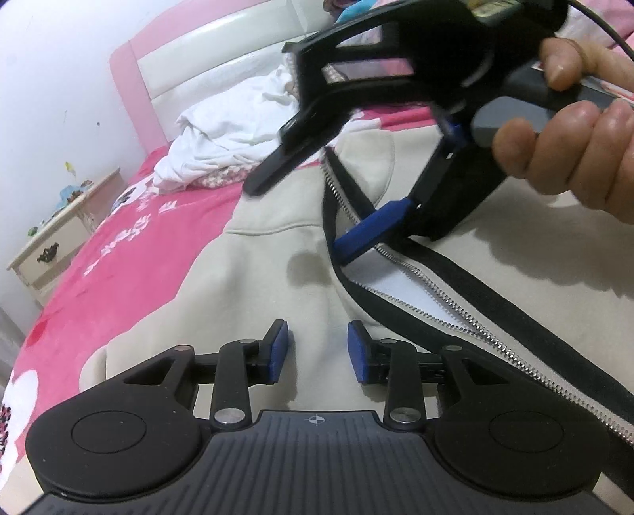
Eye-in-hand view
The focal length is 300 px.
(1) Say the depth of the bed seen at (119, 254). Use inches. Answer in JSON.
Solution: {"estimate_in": 13.7}
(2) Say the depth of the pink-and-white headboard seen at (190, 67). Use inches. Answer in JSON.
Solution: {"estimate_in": 34.7}
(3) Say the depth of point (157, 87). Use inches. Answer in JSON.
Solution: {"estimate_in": 35.0}
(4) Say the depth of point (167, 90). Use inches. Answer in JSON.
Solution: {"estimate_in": 35.6}
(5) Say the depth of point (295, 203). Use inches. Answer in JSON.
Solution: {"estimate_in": 8.8}
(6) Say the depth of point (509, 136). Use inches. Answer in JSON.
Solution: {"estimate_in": 3.8}
